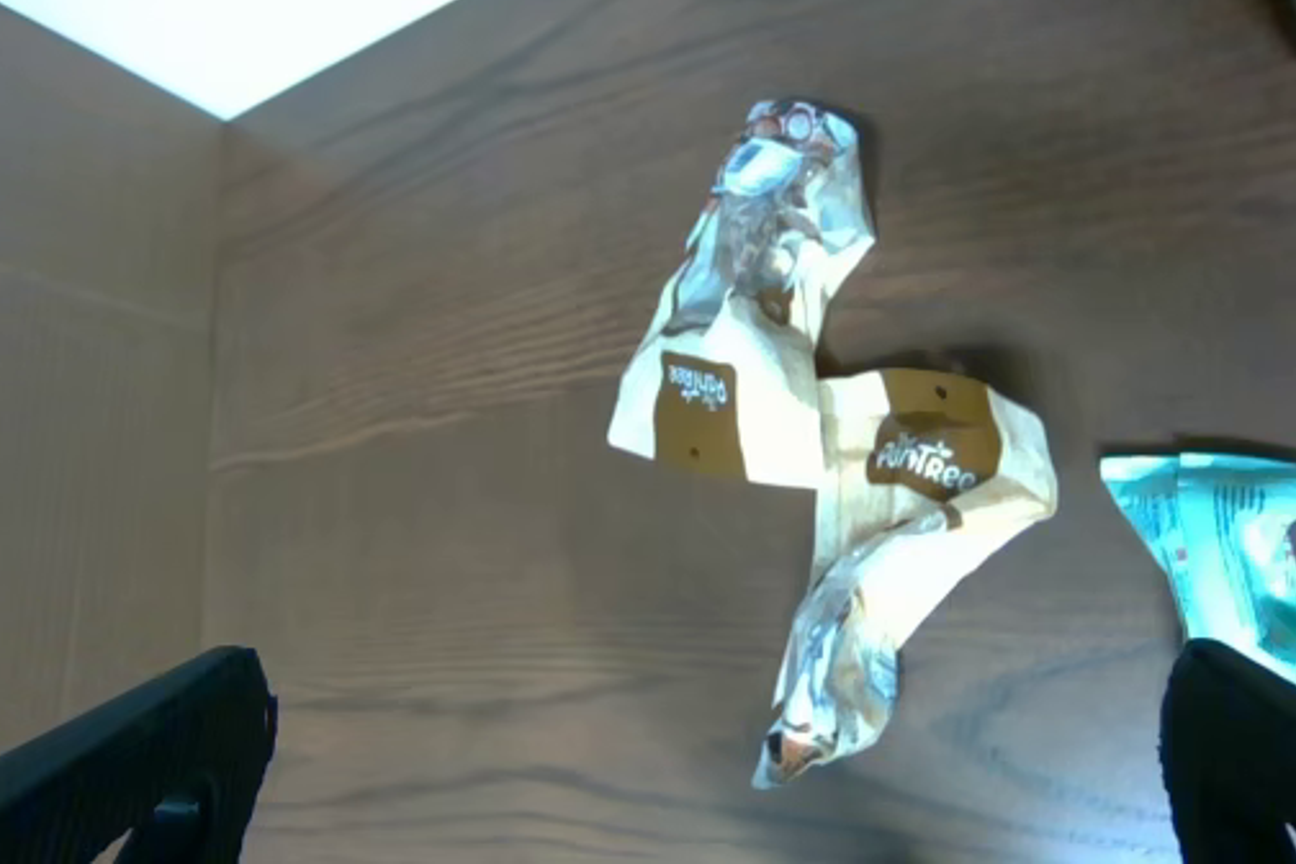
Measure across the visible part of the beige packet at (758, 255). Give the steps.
Actual span ≈ 22.0 cm
Edges: (711, 470), (793, 101)
Apparent span = √((793 - 711)² + (470 - 101)²) = 378 px
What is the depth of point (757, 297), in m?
0.453
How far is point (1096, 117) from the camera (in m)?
0.423
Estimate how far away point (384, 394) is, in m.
0.629
